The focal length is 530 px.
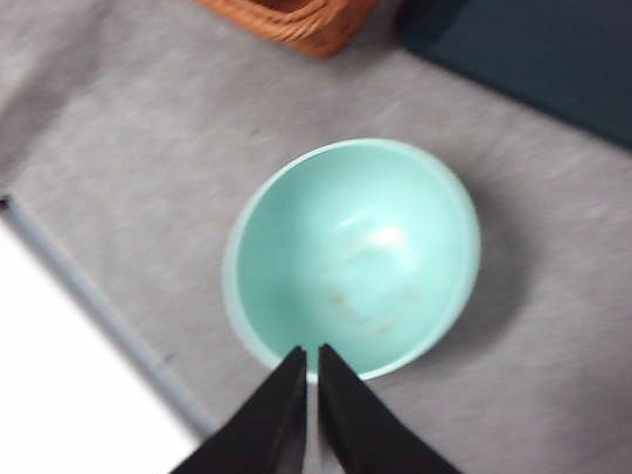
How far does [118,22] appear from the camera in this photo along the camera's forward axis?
45.2 centimetres

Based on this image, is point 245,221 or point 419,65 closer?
point 245,221

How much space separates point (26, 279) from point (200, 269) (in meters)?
0.142

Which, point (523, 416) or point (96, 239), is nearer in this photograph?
point (523, 416)

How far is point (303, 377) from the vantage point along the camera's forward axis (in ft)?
0.344

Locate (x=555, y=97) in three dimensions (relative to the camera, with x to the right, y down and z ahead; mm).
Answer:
(132, -77, 294)

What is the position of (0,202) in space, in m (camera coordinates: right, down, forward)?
(-0.255, -0.028, 0.425)

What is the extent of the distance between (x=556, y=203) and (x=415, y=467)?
9.46 inches

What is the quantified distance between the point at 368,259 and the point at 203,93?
186 mm

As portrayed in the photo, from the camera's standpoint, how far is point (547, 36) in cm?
31.0

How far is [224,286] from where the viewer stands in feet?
1.075

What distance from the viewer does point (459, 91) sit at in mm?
322

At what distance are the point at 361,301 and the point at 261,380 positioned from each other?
0.238 ft

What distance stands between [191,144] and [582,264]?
0.856ft

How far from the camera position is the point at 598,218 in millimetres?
270

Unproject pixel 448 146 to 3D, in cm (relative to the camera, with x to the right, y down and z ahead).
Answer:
(7.8, -5.4, 31.2)

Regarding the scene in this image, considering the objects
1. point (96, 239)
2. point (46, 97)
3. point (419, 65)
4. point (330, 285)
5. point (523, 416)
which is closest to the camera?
point (523, 416)

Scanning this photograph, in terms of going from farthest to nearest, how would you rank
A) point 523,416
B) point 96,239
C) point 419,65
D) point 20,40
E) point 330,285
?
point 20,40, point 96,239, point 419,65, point 330,285, point 523,416

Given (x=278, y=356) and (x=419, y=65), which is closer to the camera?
(x=278, y=356)

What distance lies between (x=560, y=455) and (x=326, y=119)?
23.1cm

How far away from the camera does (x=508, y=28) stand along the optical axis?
321mm

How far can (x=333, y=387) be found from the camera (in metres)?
0.099

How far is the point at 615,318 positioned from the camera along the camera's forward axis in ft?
0.827
